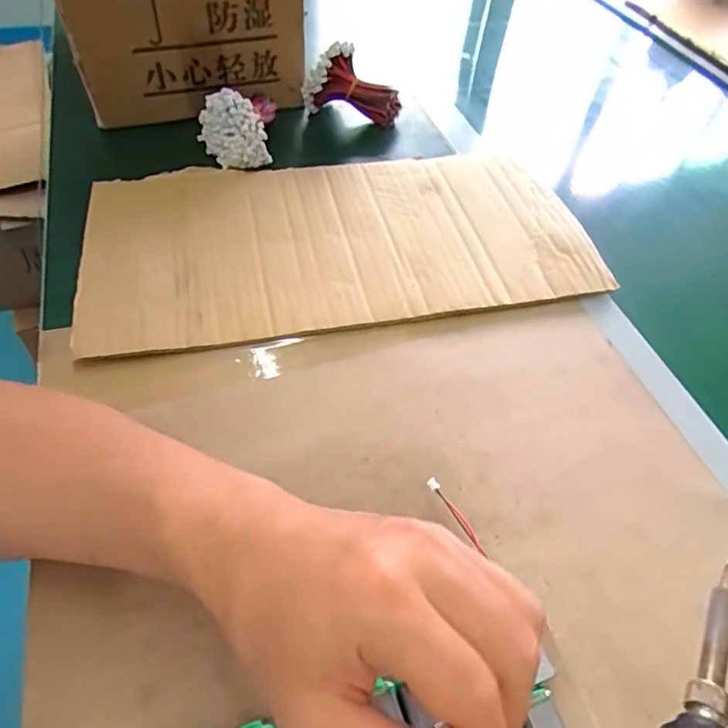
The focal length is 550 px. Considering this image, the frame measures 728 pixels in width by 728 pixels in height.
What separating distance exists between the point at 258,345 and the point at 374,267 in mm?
119

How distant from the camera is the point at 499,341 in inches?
16.43

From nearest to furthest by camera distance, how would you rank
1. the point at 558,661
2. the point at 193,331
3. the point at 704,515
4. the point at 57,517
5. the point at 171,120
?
the point at 57,517 < the point at 558,661 < the point at 704,515 < the point at 193,331 < the point at 171,120

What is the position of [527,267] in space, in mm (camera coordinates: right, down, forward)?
(137, -81, 464)

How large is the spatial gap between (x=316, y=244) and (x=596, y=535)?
306 millimetres

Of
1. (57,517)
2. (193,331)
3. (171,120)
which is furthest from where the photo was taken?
(171,120)

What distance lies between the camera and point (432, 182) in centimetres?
52.8

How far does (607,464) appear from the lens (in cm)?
35.8

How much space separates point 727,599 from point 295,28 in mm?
566

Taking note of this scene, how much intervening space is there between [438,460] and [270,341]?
0.15m

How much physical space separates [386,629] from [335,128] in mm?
561

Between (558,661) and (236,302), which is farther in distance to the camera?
(236,302)

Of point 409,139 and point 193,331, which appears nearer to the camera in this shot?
point 193,331

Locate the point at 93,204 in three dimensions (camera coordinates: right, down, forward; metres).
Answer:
(-0.231, -0.137, 0.474)

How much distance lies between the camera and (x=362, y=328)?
41.5 centimetres

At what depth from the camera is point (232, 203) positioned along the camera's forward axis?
487 millimetres

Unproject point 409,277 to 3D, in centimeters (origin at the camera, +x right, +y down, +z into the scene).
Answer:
(3.7, -7.1, 45.0)

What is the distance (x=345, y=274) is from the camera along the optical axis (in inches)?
17.46

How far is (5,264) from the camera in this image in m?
0.97

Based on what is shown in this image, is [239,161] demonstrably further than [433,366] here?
Yes

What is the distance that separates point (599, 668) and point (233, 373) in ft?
0.91

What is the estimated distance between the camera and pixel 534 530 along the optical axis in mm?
328

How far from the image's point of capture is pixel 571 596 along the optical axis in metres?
0.31
